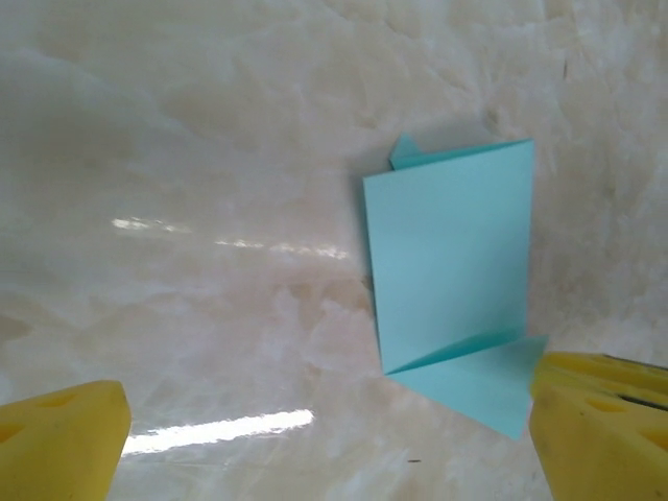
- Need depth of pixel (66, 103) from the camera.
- around 11.6 centimetres
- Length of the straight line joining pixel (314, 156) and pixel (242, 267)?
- around 5.2 centimetres
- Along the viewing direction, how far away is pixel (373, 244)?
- around 18.1 centimetres
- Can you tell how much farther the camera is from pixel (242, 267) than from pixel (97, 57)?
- around 3.3 centimetres
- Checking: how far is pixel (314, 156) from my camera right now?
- around 16.2 centimetres
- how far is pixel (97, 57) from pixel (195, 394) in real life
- around 11.4 centimetres
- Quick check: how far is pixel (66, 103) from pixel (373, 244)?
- around 12.1 centimetres
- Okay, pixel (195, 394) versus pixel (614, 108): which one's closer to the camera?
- pixel (195, 394)
